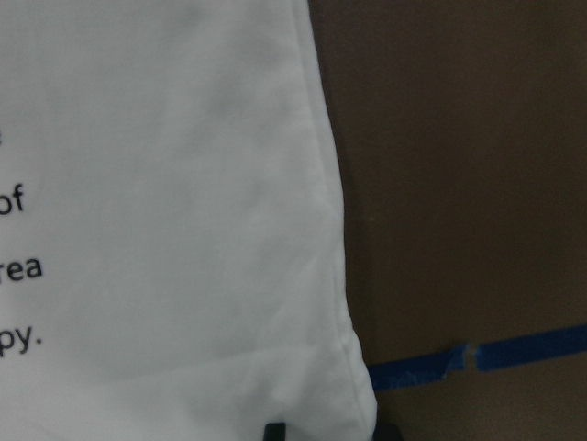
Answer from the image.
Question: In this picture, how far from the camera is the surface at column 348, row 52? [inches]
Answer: The surface at column 348, row 52 sits about 5.5 inches away.

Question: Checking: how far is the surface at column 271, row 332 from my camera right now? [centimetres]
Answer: Looks like 14.5 centimetres.

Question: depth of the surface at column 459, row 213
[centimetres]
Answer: I'd estimate 14.5 centimetres.

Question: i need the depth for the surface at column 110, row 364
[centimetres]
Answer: 14.6 centimetres from the camera.

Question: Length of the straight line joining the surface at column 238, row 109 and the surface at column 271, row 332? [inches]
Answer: That's roughly 2.9 inches.

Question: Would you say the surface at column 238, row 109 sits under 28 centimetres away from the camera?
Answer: Yes

